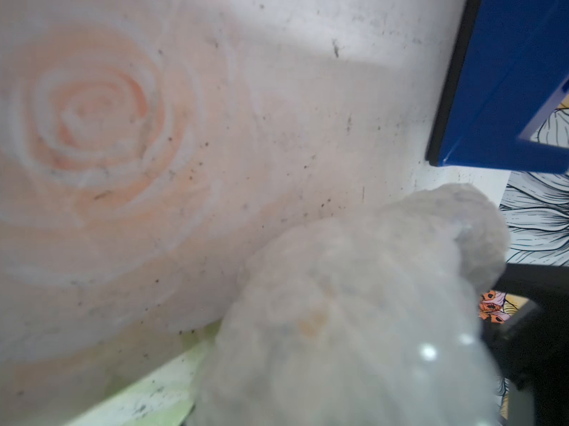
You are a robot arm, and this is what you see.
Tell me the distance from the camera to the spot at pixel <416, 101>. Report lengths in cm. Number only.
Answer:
14.3
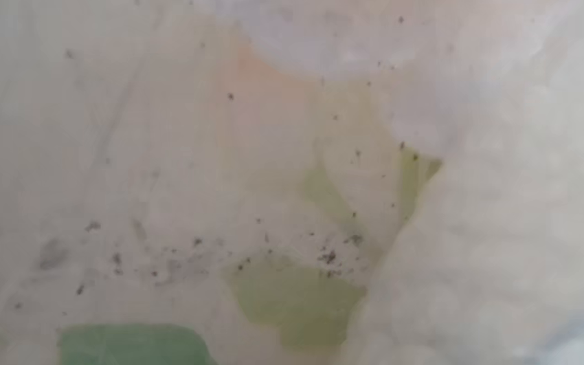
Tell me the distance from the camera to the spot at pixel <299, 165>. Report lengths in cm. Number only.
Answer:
8.9
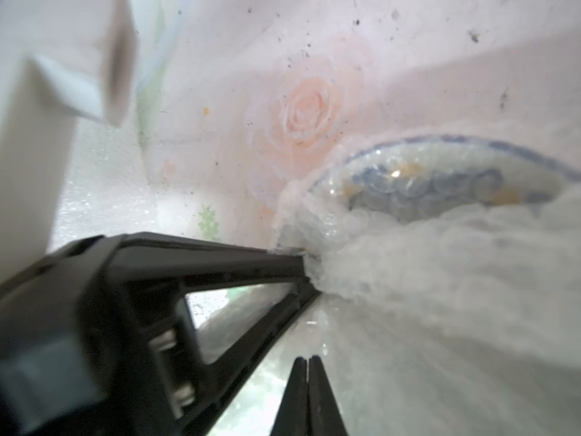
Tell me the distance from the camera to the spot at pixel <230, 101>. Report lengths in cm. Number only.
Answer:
18.0
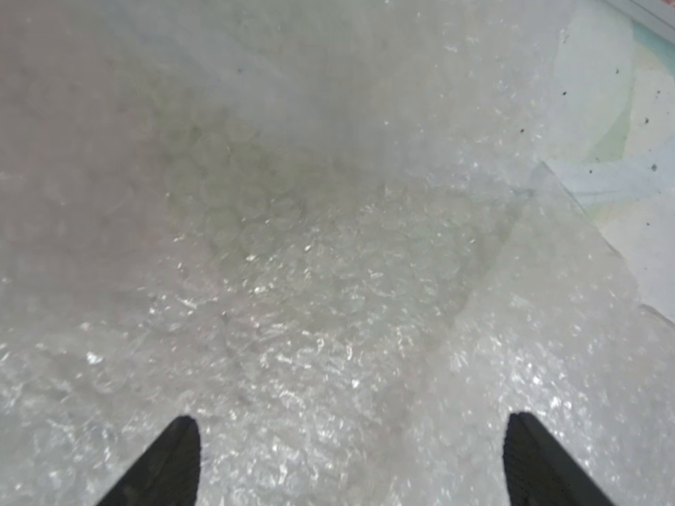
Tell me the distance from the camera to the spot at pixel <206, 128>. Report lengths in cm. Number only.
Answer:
13.0
